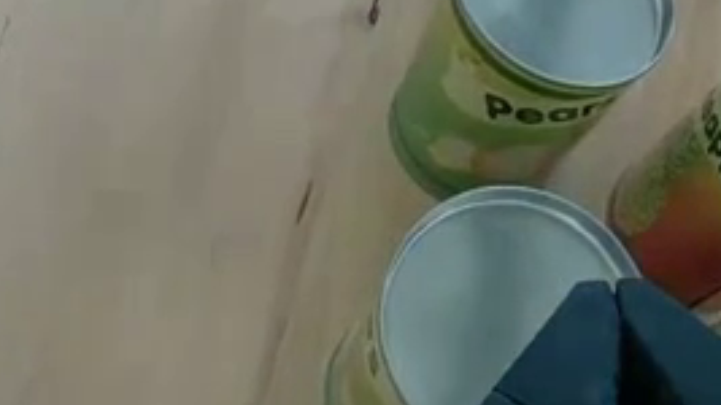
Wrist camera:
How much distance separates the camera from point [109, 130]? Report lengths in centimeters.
46.8 centimeters
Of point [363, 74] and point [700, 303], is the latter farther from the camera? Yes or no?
No
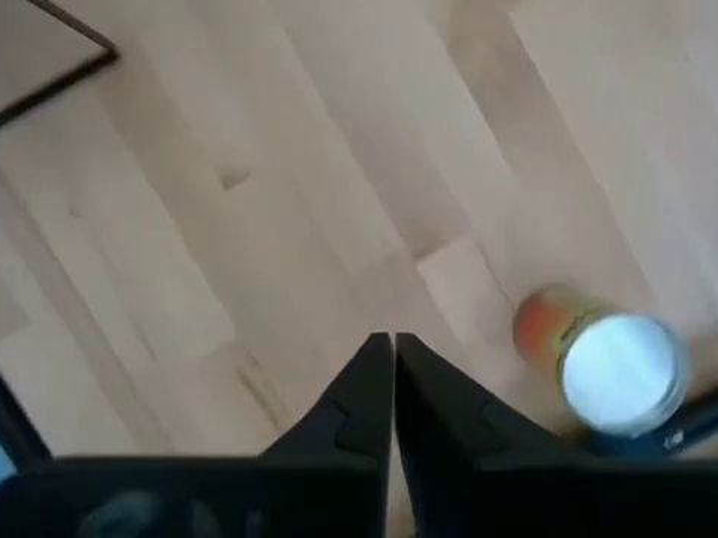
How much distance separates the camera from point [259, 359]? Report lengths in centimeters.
37.2 centimeters
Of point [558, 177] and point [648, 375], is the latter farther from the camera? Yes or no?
No
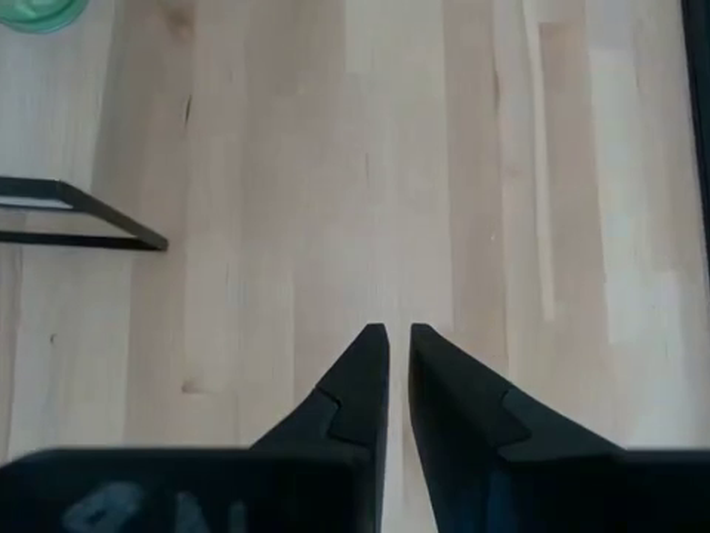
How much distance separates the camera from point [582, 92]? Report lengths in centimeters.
46.5 centimeters
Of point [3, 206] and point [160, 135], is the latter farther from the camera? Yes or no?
Yes
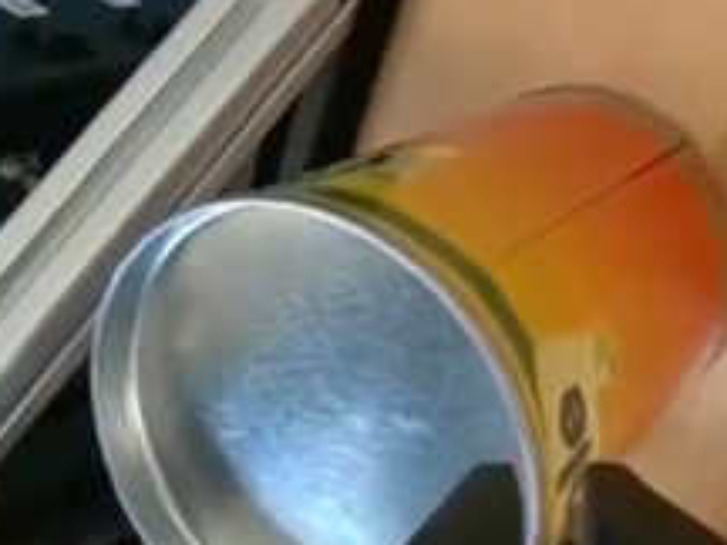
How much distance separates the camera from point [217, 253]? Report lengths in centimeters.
12.7 centimeters
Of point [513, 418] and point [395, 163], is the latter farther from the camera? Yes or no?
Yes
